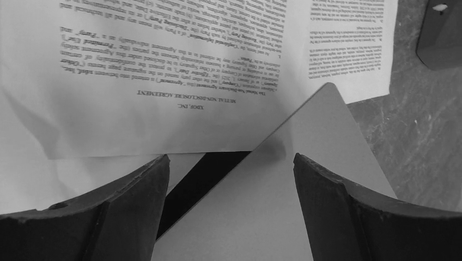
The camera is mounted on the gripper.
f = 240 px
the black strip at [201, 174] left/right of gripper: left
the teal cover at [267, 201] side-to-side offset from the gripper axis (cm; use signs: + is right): 2.5
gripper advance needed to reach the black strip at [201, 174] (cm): 1.4
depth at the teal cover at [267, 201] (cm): 16.5
